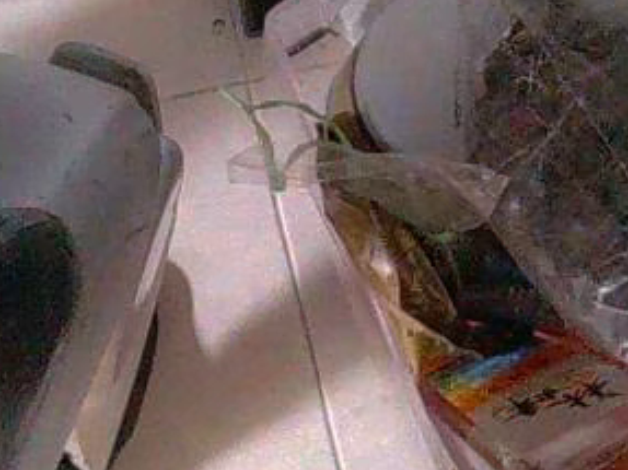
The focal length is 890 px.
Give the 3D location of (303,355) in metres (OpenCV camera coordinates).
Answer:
(-0.007, 0.073, 0.541)

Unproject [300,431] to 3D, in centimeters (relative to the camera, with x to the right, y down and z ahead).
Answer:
(-0.8, 11.9, 54.2)

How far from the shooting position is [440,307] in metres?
0.316

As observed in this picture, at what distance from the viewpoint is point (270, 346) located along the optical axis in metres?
0.540

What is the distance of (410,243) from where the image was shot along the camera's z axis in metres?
0.317

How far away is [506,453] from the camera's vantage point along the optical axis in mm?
262

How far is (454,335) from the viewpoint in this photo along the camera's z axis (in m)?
0.313

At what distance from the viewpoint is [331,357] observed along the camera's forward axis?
543 mm

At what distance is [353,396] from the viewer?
1.785 feet

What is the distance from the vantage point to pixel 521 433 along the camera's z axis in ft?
0.869

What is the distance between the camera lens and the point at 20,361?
89 mm
